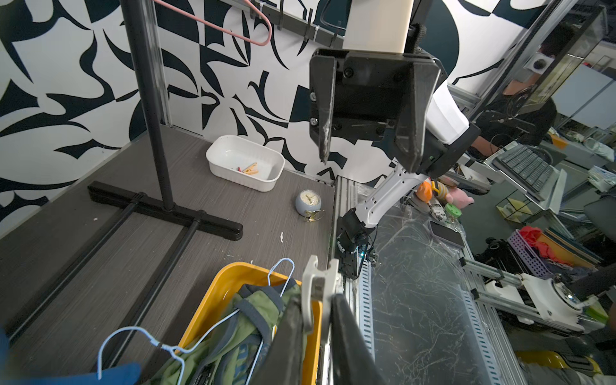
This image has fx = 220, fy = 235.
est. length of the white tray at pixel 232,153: 25 cm
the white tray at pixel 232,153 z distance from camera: 80 cm
